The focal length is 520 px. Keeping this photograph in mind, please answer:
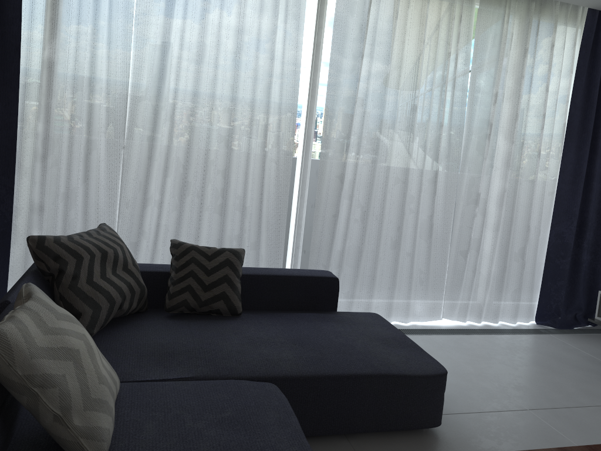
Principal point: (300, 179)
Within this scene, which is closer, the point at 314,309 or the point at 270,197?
the point at 314,309

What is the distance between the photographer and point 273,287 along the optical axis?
2953 millimetres

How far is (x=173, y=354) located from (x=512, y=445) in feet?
5.14

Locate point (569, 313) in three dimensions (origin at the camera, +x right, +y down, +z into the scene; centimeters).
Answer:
(225, 112, 434)

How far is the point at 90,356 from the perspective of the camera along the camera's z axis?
1534 millimetres

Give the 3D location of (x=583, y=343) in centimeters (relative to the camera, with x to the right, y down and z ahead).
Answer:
(212, 123, 387)

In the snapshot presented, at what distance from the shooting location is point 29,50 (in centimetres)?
307

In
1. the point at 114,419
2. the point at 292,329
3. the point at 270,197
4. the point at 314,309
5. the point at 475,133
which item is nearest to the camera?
the point at 114,419

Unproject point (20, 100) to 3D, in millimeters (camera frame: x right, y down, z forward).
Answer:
(-1671, -469, 3098)

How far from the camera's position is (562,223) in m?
4.21

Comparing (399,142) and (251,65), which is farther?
(399,142)

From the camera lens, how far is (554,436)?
2.46 metres

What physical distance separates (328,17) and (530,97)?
1734 mm

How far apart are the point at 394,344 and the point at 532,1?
2.86m

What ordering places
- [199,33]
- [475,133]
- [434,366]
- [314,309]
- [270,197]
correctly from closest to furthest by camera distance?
[434,366], [314,309], [199,33], [270,197], [475,133]

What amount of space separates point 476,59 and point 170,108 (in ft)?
7.42

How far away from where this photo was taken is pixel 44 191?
3.14 metres

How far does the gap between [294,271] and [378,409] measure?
100 centimetres

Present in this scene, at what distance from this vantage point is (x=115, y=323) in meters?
2.45

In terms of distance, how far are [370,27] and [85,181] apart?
2157mm

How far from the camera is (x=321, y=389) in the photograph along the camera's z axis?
2169 mm

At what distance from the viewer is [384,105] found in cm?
365
